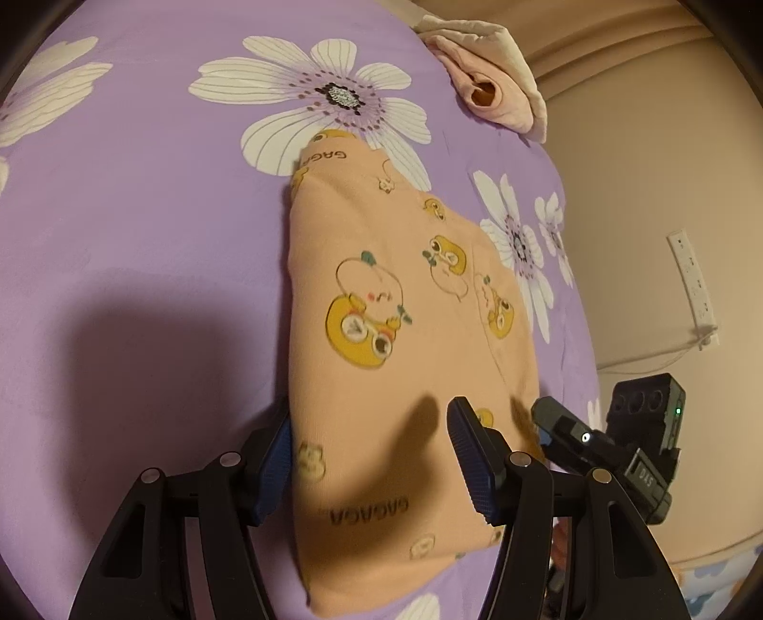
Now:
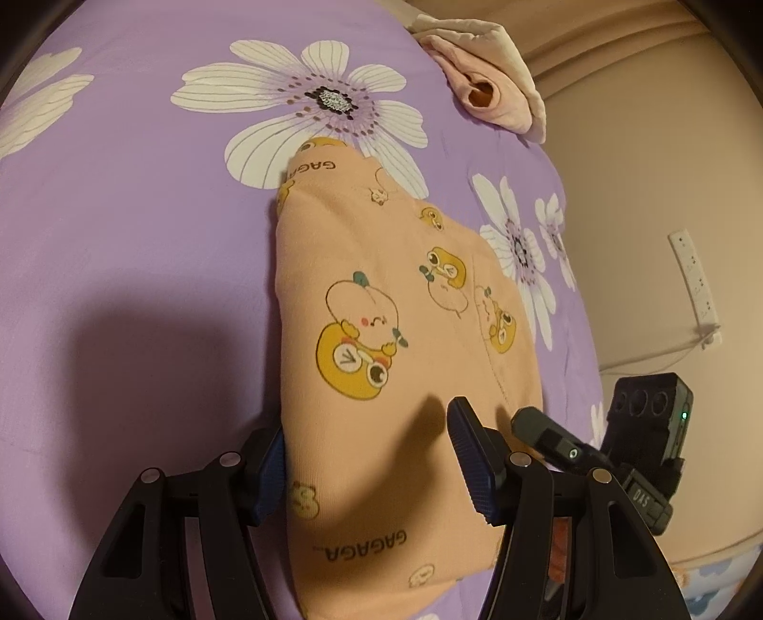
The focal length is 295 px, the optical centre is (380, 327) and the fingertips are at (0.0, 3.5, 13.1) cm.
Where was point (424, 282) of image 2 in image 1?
[427, 266]
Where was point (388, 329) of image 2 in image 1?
[393, 305]
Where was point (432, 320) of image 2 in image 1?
[434, 302]
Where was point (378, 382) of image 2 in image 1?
[382, 353]
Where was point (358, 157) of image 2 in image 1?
[367, 149]
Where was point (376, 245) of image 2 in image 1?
[382, 229]
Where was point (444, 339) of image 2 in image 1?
[444, 320]
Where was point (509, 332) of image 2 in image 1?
[507, 319]
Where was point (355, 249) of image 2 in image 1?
[363, 231]
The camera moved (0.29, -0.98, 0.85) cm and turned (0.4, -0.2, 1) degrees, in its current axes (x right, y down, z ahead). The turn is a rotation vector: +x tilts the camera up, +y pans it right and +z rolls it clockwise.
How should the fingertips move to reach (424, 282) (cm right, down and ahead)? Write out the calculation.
Match in image 1: (427, 266)
Lens distortion: small
Without the rotation = (427, 266) rotated by (-0.4, 0.2, -1) degrees = (427, 267)
Disparity in y = 267 - 282 = -15 px
Pixels from centre = 267 - 327 = -60 px
Depth = (focal length · move down - pixels from centre · move ahead) / disparity = (295 · (-0.98) - (-60) · 0.85) / (-15) = (-289.1 - (-51)) / (-15) = -238.1 / (-15) = 15.9 cm
Right of the camera = (x - centre x) · depth / focal length = (424 - 380) · 15.9 / 295 = 2.4 cm
Down from the camera = (y - centre y) · depth / focal length = (282 - 327) · 15.9 / 295 = -2.4 cm
From the fingertips = (right, down, depth) - fingertips = (2.4, -2.4, 15.9) - (0.0, 3.5, 13.1) = (2.4, -5.9, 2.8) cm
Between the fingers? no
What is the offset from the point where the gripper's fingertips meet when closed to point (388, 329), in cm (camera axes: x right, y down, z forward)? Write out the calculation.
Match in image 1: (393, 305)
Lens distortion: small
Without the rotation = (393, 305) rotated by (-0.4, 0.2, -1) degrees = (394, 307)
Disparity in y = 307 - 329 = -22 px
Pixels from centre = 307 - 327 = -20 px
Depth = (focal length · move down - pixels from centre · move ahead) / disparity = (295 · (-0.98) - (-20) · 0.85) / (-22) = (-289.1 - (-17)) / (-22) = -272.1 / (-22) = 12.4 cm
Right of the camera = (x - centre x) · depth / focal length = (388 - 380) · 12.4 / 295 = 0.3 cm
Down from the camera = (y - centre y) · depth / focal length = (329 - 327) · 12.4 / 295 = 0.1 cm
From the fingertips = (right, down, depth) - fingertips = (0.3, 0.1, 12.4) - (0.0, 3.5, 13.1) = (0.3, -3.4, -0.7) cm
Between the fingers? no
